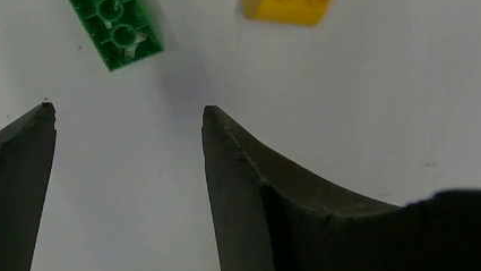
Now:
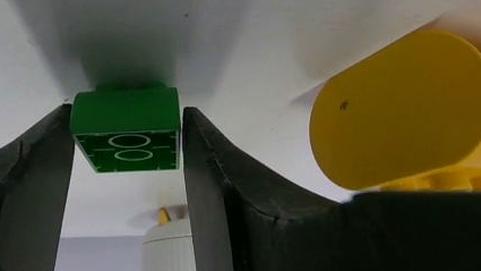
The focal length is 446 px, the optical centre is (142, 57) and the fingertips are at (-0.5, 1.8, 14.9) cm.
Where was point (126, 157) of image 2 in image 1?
[120, 41]
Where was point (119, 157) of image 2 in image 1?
[115, 41]
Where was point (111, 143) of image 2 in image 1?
[99, 14]
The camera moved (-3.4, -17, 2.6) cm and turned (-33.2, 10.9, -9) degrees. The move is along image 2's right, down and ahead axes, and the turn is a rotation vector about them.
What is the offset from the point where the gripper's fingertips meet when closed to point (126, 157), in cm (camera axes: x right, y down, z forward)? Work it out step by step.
In image 1: (120, 41)
Lens distortion: small
Without the rotation = (120, 41) rotated by (33.2, -10.9, 9) degrees = (43, -276)
Shift in y = -276 - 157 = -433 px
Pixels from centre = -276 - 57 = -333 px
Depth = (focal length * move down - pixels from centre * move ahead) / shift = (446 * (-17) - (-333) * 2.6) / (-433) = (-7582 - (-865.8)) / (-433) = -6716.2 / (-433) = 15.5 cm
Right of the camera = (x - centre x) * depth / focal length = (126 - 142) * 15.5 / 446 = -0.6 cm
Down from the camera = (y - centre y) * depth / focal length = (157 - 57) * 15.5 / 446 = 3.5 cm
Offset = (right, down, depth) - fingertips = (-0.6, 3.5, 15.5) - (-0.5, 1.8, 14.9) = (-0.1, 1.7, 0.6) cm
Would the fingertips close on that exact spot? maybe
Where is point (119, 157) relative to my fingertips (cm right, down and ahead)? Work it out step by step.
In image 1: (115, 41)
Lens distortion: small
Without the rotation = (115, 41) rotated by (33.2, -10.9, 9) degrees = (37, -278)
Shift in y = -278 - 157 = -435 px
Pixels from centre = -278 - 57 = -335 px
Depth = (focal length * move down - pixels from centre * move ahead) / shift = (446 * (-17) - (-335) * 2.6) / (-435) = (-7582 - (-871)) / (-435) = -6711 / (-435) = 15.4 cm
Right of the camera = (x - centre x) * depth / focal length = (119 - 142) * 15.4 / 446 = -0.8 cm
Down from the camera = (y - centre y) * depth / focal length = (157 - 57) * 15.4 / 446 = 3.5 cm
Offset = (right, down, depth) - fingertips = (-0.8, 3.5, 15.4) - (-0.5, 1.8, 14.9) = (-0.3, 1.7, 0.5) cm
Would the fingertips close on that exact spot? maybe
